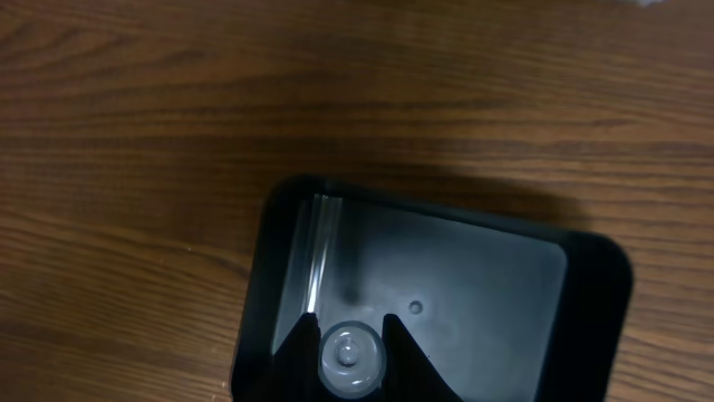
**Please identify which of the wooden table @ 133,133 and the black tray @ 590,302 is nearest the camera.
a: the black tray b: the wooden table**
a

**Work out how far the wooden table @ 133,133 is from the black tray @ 590,302.
a: 6.6cm b: 13.8cm c: 60.6cm d: 28.9cm**
d

**depth from camera for the surface at 63,72
a: 12.9cm b: 23.6cm**
b

